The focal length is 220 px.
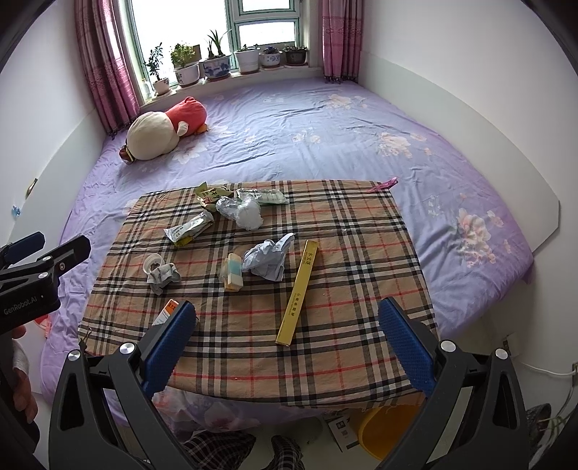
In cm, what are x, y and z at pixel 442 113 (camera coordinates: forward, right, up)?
(88.0, 86.8, 70.1)

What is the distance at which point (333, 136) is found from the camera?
1017 millimetres

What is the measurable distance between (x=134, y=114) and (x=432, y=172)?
1.972m

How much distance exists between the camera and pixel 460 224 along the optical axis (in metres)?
0.657

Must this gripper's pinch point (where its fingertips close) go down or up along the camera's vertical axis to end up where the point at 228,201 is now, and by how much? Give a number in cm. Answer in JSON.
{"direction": "up", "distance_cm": 9.6}

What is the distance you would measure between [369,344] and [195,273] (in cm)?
26.3

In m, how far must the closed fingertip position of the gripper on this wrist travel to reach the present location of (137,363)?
0.091

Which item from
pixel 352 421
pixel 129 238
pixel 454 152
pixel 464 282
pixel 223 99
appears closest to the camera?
pixel 129 238

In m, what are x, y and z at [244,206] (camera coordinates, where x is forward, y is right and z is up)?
(0.342, -0.069, 0.049)

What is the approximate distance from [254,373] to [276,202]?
0.918 feet

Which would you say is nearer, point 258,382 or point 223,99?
point 258,382

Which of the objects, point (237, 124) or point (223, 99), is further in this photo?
point (223, 99)

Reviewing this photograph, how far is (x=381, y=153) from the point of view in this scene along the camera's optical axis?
0.911 m

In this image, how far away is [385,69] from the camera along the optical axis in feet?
3.758

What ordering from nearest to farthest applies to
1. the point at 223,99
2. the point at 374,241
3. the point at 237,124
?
the point at 374,241
the point at 237,124
the point at 223,99

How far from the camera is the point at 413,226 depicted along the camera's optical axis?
66.5 centimetres

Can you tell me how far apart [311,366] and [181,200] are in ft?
1.303

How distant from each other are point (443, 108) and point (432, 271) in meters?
0.977

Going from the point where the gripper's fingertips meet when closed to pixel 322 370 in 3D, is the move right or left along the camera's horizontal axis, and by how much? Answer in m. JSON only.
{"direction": "right", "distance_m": 0.037}

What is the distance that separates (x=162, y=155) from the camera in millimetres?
999

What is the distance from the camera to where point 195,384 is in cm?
20.9

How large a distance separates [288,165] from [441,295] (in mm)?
726

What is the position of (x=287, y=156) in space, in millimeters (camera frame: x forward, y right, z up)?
(905, -5, 345)

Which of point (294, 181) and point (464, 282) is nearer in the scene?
point (294, 181)

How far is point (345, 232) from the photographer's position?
350 millimetres

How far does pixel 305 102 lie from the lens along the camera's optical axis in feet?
4.197

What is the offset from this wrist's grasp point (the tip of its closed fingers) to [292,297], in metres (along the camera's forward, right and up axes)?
(0.142, 0.004, -0.037)
